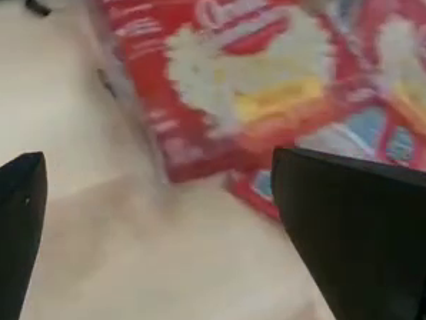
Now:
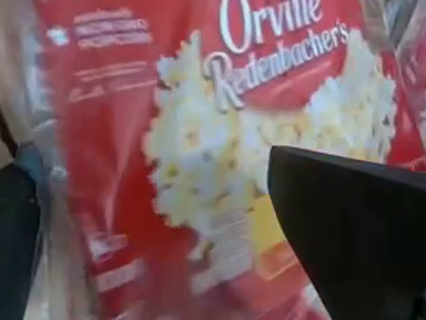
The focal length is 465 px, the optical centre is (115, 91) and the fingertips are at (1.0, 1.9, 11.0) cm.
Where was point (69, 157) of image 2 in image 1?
[131, 83]
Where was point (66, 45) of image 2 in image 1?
[121, 36]
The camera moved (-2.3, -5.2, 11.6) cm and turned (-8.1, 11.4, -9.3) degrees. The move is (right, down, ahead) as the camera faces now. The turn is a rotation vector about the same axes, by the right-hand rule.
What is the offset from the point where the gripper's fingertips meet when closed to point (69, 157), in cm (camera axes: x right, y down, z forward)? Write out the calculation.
Same point in image 1: (131, 83)
Lens distortion: small
Without the rotation = (131, 83) rotated by (8.1, -11.4, 9.3) degrees = (44, 11)
Disparity in y = 11 - 157 = -146 px
Pixels from centre = 11 - 91 = -80 px
Depth = (focal length * move down - pixels from centre * move ahead) / disparity = (465 * (-5.2) - (-80) * 11.6) / (-146) = (-2418 - (-928)) / (-146) = -1490 / (-146) = 10.2 cm
Right of the camera = (x - centre x) * depth / focal length = (69 - 115) * 10.2 / 465 = -1.0 cm
Down from the camera = (y - centre y) * depth / focal length = (157 - 91) * 10.2 / 465 = 1.4 cm
From the fingertips = (right, down, depth) - fingertips = (-1.0, 1.4, 10.2) - (1.0, 1.9, 11.0) = (-2.0, -0.5, -0.8) cm
Would the fingertips close on that exact spot? maybe
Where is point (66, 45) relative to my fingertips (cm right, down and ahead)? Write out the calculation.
Same point in image 1: (121, 36)
Lens distortion: small
Without the rotation = (121, 36) rotated by (8.1, -11.4, 9.3) degrees = (41, -40)
Disparity in y = -40 - 45 = -85 px
Pixels from centre = -40 - 91 = -131 px
Depth = (focal length * move down - pixels from centre * move ahead) / disparity = (465 * (-5.2) - (-131) * 11.6) / (-85) = (-2418 - (-1519.6)) / (-85) = -898.4 / (-85) = 10.6 cm
Right of the camera = (x - centre x) * depth / focal length = (66 - 115) * 10.6 / 465 = -1.1 cm
Down from the camera = (y - centre y) * depth / focal length = (45 - 91) * 10.6 / 465 = -1.0 cm
From the fingertips = (right, down, depth) - fingertips = (-1.1, -1.0, 10.6) - (1.0, 1.9, 11.0) = (-2.1, -2.9, -0.4) cm
Would the fingertips close on that exact spot? no
